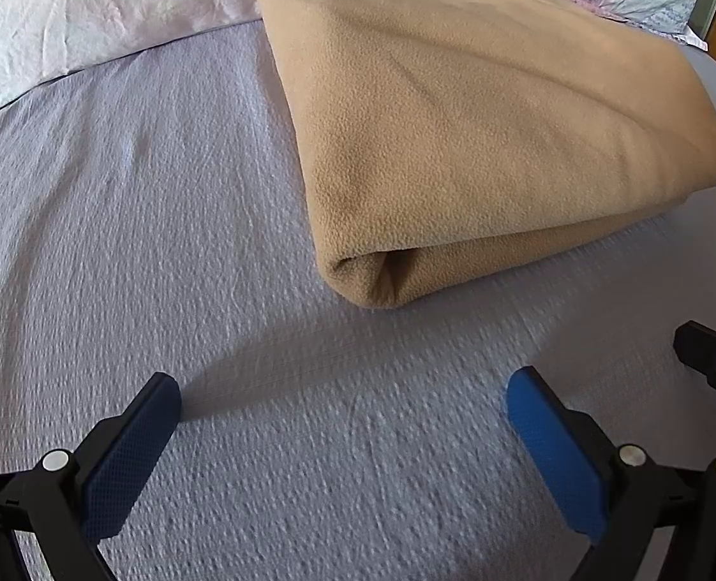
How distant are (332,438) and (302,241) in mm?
73

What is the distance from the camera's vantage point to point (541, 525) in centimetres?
9.6

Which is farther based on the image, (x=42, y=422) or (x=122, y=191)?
(x=122, y=191)

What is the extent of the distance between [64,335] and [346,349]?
0.11m

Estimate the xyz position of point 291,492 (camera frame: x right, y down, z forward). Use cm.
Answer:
(-1.9, 5.9, 10.3)

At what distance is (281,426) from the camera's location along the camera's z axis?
4.43 inches

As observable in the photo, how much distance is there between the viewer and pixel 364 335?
129 mm

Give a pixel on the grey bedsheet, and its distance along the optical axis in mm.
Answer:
(104, 244), 141 mm

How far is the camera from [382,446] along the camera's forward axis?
4.38 inches

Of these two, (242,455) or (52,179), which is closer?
(242,455)

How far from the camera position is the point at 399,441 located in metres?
0.11

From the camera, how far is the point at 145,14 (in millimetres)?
203

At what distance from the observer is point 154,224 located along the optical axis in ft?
0.48

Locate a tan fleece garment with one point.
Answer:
(480,129)

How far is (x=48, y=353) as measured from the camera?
11.4 centimetres

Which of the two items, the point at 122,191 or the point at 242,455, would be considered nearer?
the point at 242,455

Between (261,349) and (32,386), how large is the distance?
92 millimetres

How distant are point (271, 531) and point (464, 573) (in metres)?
0.06

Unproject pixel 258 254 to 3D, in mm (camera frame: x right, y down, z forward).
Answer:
(-37, -13, 143)
